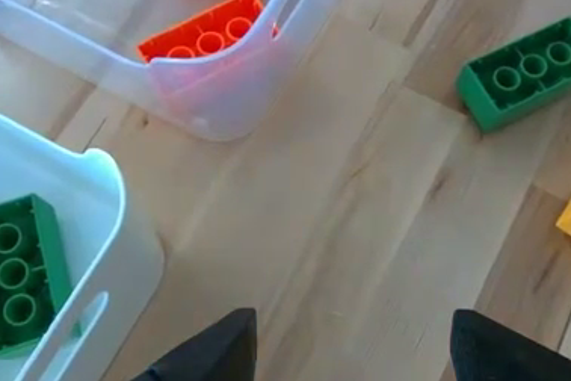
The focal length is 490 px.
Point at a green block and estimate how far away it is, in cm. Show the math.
Pixel: (523, 76)
Endpoints: (514, 43), (544, 104)
Size in pixels = sqrt((544 - 514)**2 + (104 - 43)**2) = 68 px
True size ~ 3.4 cm
Depth = focal length * true size / size in pixels = 490 * 3.4 / 68 = 24.5 cm
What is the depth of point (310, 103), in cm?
25.7
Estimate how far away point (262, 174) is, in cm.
24.7
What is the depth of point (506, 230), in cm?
24.1
